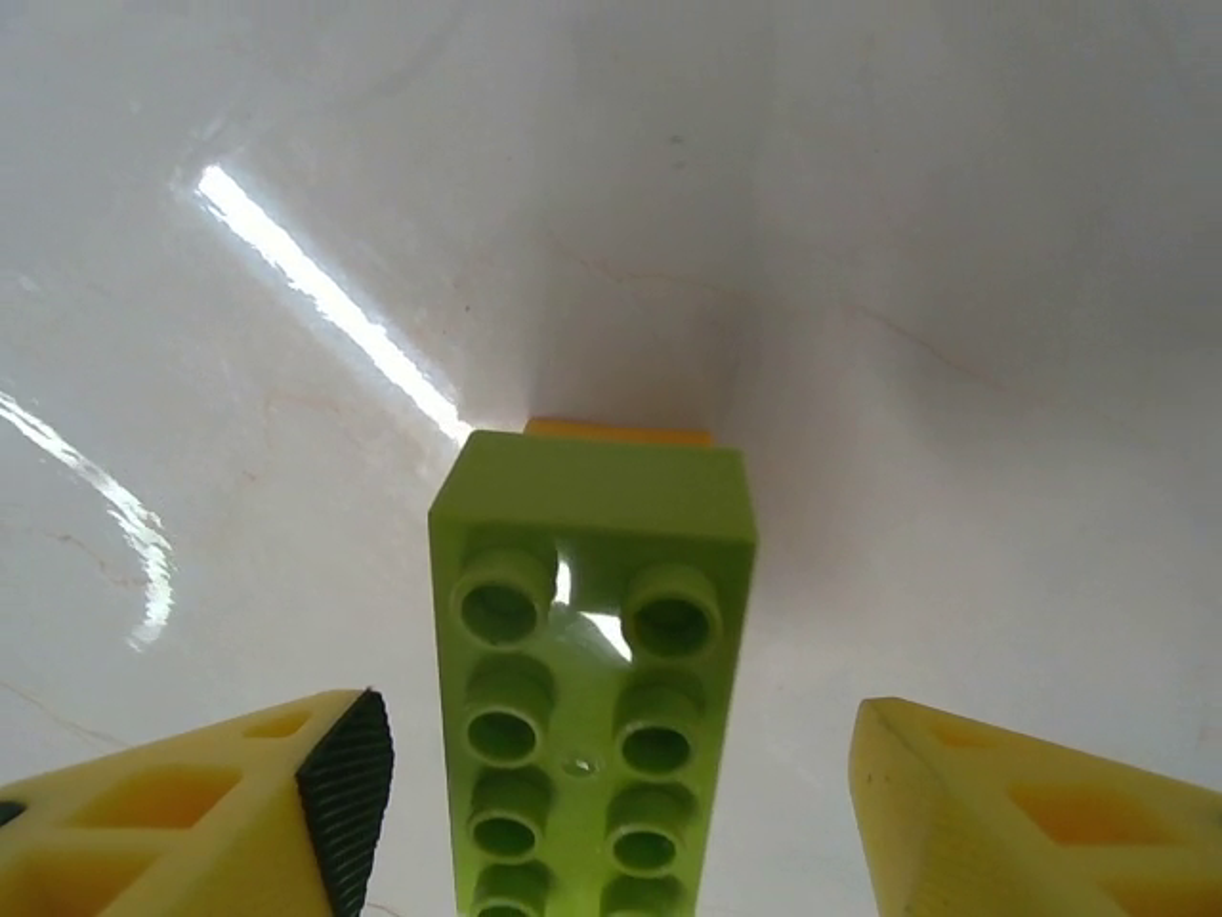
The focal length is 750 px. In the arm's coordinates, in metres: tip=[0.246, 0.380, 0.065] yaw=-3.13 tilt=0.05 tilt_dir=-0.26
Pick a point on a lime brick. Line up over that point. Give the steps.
Lime brick: pixel (592, 669)
Where the gripper would land: (618, 727)
Error right in the image: about -0.003 m
Error up in the image: about 0.018 m
Image right, in the arm's axes = (cos(yaw), sin(yaw)) = (cos(-3.13), sin(-3.13)) = (-1.000, -0.012)
Image up, in the arm's axes = (-sin(yaw), cos(yaw)) = (0.012, -1.000)
Move = error right * image right + error up * image up = -0.003 * (-1.000, -0.012) + 0.018 * (0.012, -1.000) = (0.003, -0.018) m
Target = tip + move = (0.246, 0.380) + (0.003, -0.018) = (0.249, 0.362) m
Distance to move = sqrt(0.003^2 + (-0.018)^2) = 0.018 m
Lined up already (within 0.02 m)? 0.018 < 0.02, so yes
